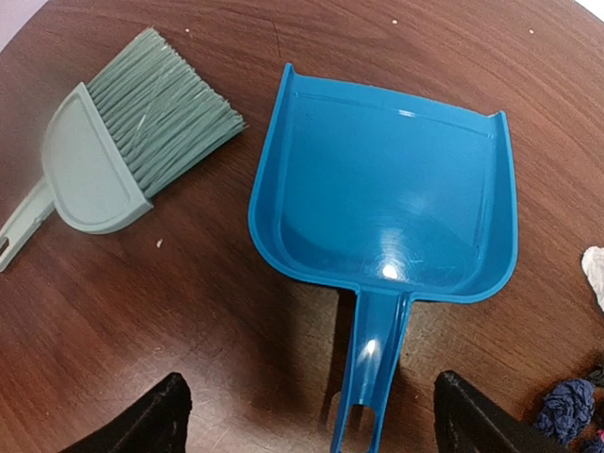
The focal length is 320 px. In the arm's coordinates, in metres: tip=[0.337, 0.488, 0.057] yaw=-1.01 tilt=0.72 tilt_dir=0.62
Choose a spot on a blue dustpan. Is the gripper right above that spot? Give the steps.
Blue dustpan: pixel (384, 193)
Going straight down, the gripper lands at: (316, 376)
Error right in the image ≈ 0.034 m
Error up in the image ≈ 0.082 m
Image right, in the arm's axes = (cos(yaw), sin(yaw)) = (cos(-1.01), sin(-1.01)) = (0.532, -0.847)
Image up, in the arm's axes = (-sin(yaw), cos(yaw)) = (0.847, 0.532)
Move = error right · image right + error up · image up = 0.034 · (0.532, -0.847) + 0.082 · (0.847, 0.532) = (0.088, 0.015) m
Target = tip + move = (0.337, 0.488) + (0.088, 0.015) = (0.425, 0.503) m
Length of the move = √(0.088² + 0.015²) = 0.089 m
Lined up (within 0.02 m)? 0.089 ≥ 0.02, so no
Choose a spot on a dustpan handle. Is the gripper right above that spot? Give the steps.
Dustpan handle: pixel (382, 310)
Going straight down, the gripper lands at: (316, 376)
Error right in the image ≈ 0.026 m
Error up in the image ≈ 0.028 m
Image right, in the arm's axes = (cos(yaw), sin(yaw)) = (cos(-1.01), sin(-1.01)) = (0.532, -0.847)
Image up, in the arm's axes = (-sin(yaw), cos(yaw)) = (0.847, 0.532)
Move = error right · image right + error up · image up = 0.026 · (0.532, -0.847) + 0.028 · (0.847, 0.532) = (0.038, -0.007) m
Target = tip + move = (0.337, 0.488) + (0.038, -0.007) = (0.375, 0.481) m
Length of the move = √(0.038² + (-0.007)²) = 0.039 m
Lined up (within 0.02 m)? 0.039 ≥ 0.02, so no
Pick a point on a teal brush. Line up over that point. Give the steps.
Teal brush: pixel (128, 131)
Going straight down, the gripper lands at: (316, 376)
Error right in the image ≈ -0.102 m
Error up in the image ≈ 0.122 m
Image right, in the arm's axes = (cos(yaw), sin(yaw)) = (cos(-1.01), sin(-1.01)) = (0.532, -0.847)
Image up, in the arm's axes = (-sin(yaw), cos(yaw)) = (0.847, 0.532)
Move = error right · image right + error up · image up = -0.102 · (0.532, -0.847) + 0.122 · (0.847, 0.532) = (0.049, 0.151) m
Target = tip + move = (0.337, 0.488) + (0.049, 0.151) = (0.386, 0.639) m
Length of the move = √(0.049² + 0.151²) = 0.159 m
Lined up before moving (within 0.02 m)? 0.159 ≥ 0.02, so no
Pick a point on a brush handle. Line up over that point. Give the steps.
Brush handle: pixel (36, 207)
Going straight down, the gripper lands at: (316, 376)
Error right in the image ≈ -0.171 m
Error up in the image ≈ 0.081 m
Image right, in the arm's axes = (cos(yaw), sin(yaw)) = (cos(-1.01), sin(-1.01)) = (0.532, -0.847)
Image up, in the arm's axes = (-sin(yaw), cos(yaw)) = (0.847, 0.532)
Move = error right · image right + error up · image up = -0.171 · (0.532, -0.847) + 0.081 · (0.847, 0.532) = (-0.022, 0.188) m
Target = tip + move = (0.337, 0.488) + (-0.022, 0.188) = (0.315, 0.676) m
Length of the move = √((-0.022)² + 0.188²) = 0.189 m
Lined up before moving (within 0.02 m)? 0.189 ≥ 0.02, so no
